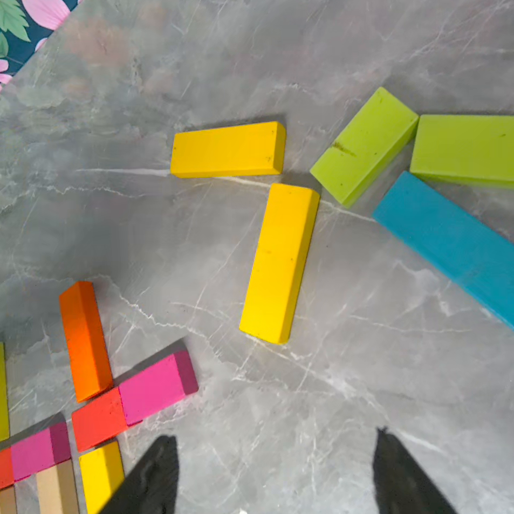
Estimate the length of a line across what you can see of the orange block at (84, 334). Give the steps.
Real size ≈ 9.0 cm
Opposite edges: (75, 283), (95, 395)
Size in pixels = √((95 - 75)² + (395 - 283)²) = 114 px
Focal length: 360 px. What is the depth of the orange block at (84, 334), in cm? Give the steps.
Depth = focal length × real size / size in pixels = 360 × 9.0 / 114 = 28.4 cm
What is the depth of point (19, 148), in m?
0.417
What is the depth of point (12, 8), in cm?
38.9
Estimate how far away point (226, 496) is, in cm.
23.6
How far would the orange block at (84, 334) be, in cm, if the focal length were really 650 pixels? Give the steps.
Depth = focal length × real size / size in pixels = 650 × 9.0 / 114 = 51.3 cm
